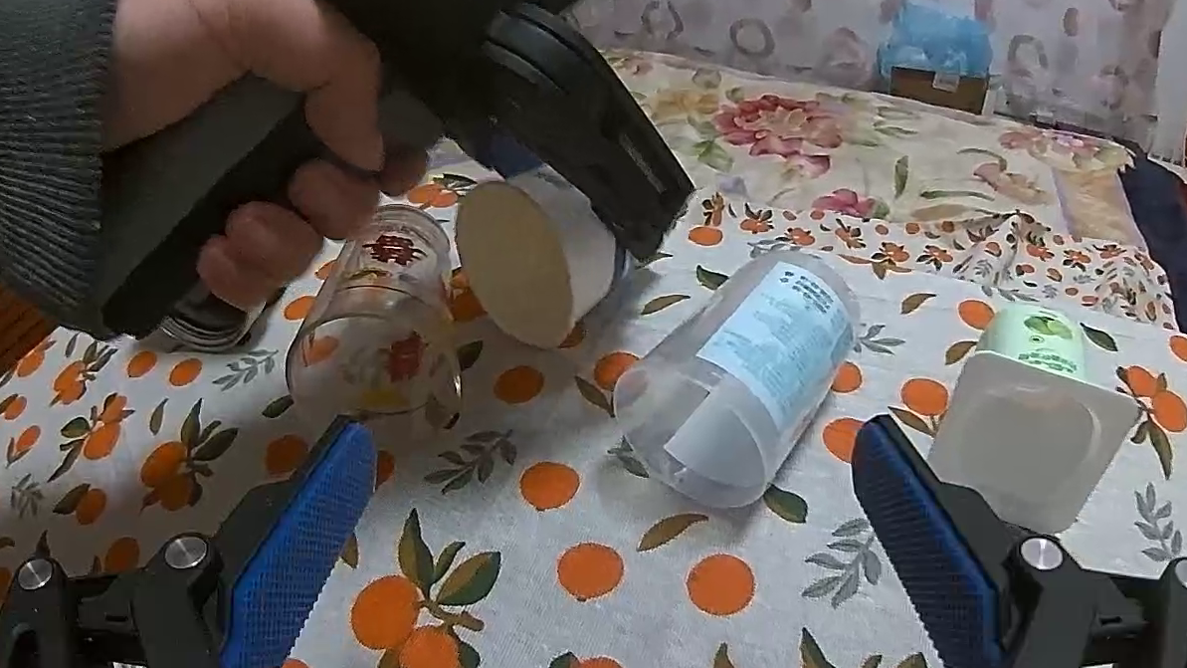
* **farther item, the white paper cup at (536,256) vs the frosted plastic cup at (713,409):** the white paper cup
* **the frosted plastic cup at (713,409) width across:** 5.2 centimeters
